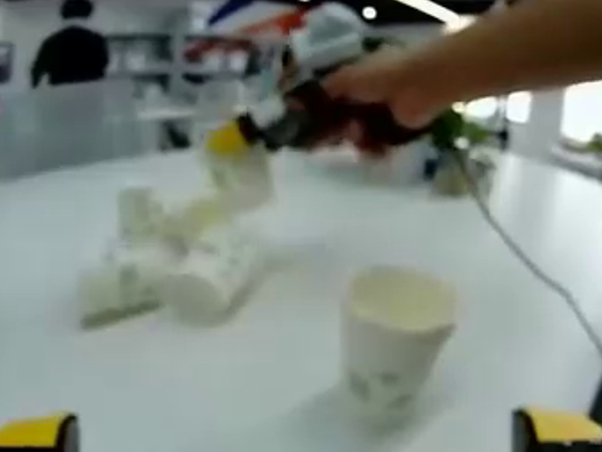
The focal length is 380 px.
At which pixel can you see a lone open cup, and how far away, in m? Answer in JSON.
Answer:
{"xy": [395, 338], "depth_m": 0.189}

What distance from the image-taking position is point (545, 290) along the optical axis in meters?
0.423

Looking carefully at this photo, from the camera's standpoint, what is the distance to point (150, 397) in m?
0.239

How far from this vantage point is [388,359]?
0.198 m

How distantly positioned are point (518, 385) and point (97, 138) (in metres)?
1.190

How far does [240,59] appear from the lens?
5396mm

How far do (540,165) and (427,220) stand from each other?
4.629 feet

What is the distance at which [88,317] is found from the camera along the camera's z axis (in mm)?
320

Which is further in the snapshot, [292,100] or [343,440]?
[292,100]

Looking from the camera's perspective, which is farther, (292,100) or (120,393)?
(292,100)

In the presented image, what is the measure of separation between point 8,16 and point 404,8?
6140 mm

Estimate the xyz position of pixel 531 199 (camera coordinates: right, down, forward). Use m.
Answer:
(0.619, -0.082, 0.890)

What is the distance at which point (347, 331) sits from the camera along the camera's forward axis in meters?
0.213

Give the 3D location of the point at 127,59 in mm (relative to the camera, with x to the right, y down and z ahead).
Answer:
(-2281, -2272, 4389)

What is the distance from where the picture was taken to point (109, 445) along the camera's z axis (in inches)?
7.55

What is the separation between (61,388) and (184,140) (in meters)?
2.874

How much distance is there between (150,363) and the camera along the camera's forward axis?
27.4cm

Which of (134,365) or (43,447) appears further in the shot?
(134,365)
